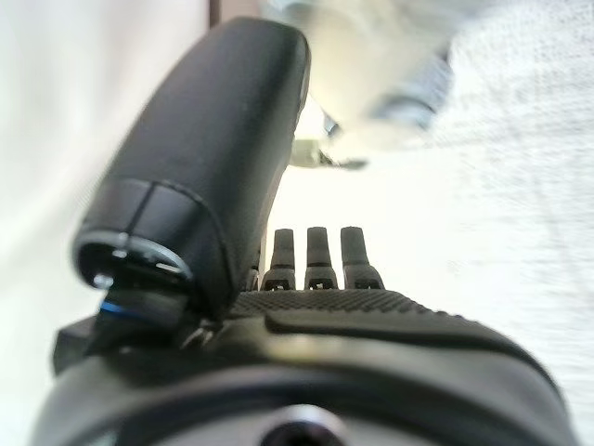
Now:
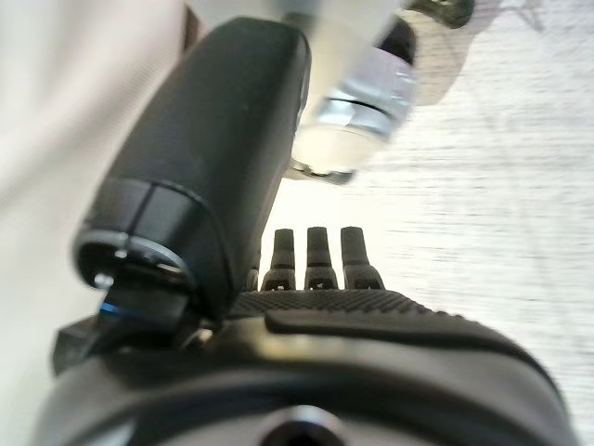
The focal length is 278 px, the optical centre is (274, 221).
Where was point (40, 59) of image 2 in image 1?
[82, 75]
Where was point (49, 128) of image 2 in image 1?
[97, 138]
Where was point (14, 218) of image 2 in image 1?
[76, 220]
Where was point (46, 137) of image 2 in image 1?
[95, 146]
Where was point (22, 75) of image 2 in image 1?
[69, 92]
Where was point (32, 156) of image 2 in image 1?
[85, 164]
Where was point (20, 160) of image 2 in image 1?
[76, 168]
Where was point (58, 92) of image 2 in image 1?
[101, 104]
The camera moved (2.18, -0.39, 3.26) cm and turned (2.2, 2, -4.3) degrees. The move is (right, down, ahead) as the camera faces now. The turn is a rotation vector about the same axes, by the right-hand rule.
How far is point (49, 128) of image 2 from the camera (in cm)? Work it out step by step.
Match in image 1: (97, 138)
Lens distortion: small
Without the rotation = (97, 138) rotated by (-2.2, -2, 4.3) degrees = (92, 134)
Disparity in x = 92 - 49 = 43 px
Pixels from centre = 92 - 274 = -182 px
Depth = (focal length * move right - pixels from centre * move ahead) / disparity = (278 * 2.18 - (-182) * 3.26) / 43 = (606.04 - (-593.32)) / 43 = 1199.36 / 43 = 27.9 cm
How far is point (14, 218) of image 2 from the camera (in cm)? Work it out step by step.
Match in image 1: (76, 220)
Lens distortion: small
Without the rotation = (76, 220) rotated by (-2.2, -2, 4.3) degrees = (61, 215)
Disparity in x = 61 - 14 = 47 px
Pixels from centre = 61 - 274 = -213 px
Depth = (focal length * move right - pixels from centre * move ahead) / disparity = (278 * 2.18 - (-213) * 3.26) / 47 = (606.04 - (-694.38)) / 47 = 1300.42 / 47 = 27.7 cm
